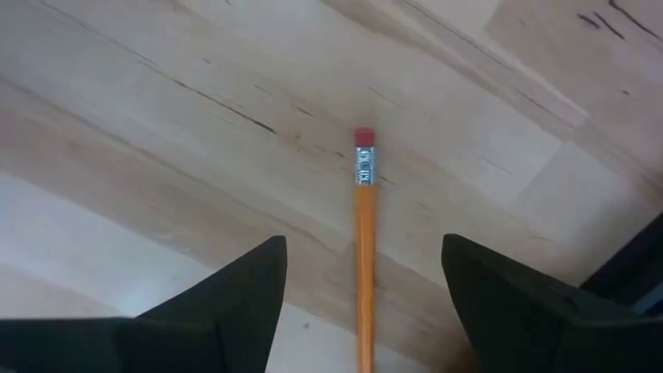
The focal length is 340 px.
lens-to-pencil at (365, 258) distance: 14 cm
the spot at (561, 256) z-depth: 14 cm
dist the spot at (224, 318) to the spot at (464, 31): 11 cm
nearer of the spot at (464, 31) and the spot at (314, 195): the spot at (464, 31)
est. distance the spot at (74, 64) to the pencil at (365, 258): 13 cm
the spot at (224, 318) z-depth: 6 cm
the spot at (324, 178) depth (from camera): 13 cm
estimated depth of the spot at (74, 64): 11 cm
